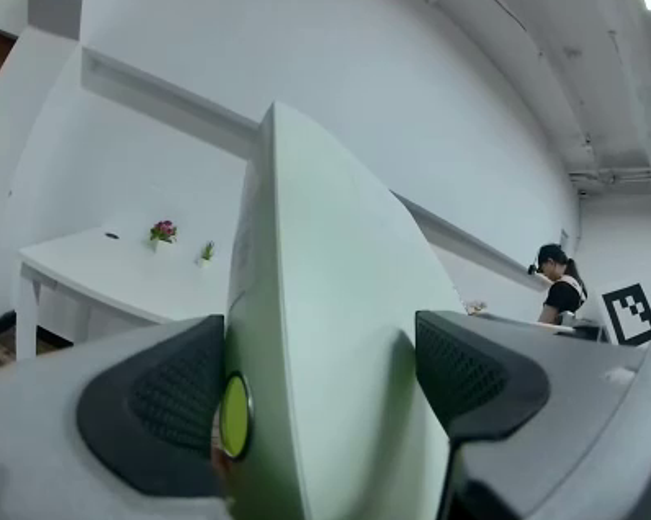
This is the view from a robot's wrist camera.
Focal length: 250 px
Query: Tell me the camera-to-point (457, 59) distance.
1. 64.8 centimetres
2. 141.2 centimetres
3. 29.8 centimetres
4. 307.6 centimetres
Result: 2
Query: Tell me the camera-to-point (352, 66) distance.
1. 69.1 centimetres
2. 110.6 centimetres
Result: 2
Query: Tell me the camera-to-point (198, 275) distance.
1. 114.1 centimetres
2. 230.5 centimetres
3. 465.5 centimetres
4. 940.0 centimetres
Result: 1
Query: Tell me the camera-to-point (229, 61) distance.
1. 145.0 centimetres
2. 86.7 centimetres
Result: 2
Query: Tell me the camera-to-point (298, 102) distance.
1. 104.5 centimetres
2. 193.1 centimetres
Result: 1
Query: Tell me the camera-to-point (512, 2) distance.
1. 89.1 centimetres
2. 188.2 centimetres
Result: 1
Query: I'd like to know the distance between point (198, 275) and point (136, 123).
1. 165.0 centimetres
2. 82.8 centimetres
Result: 2
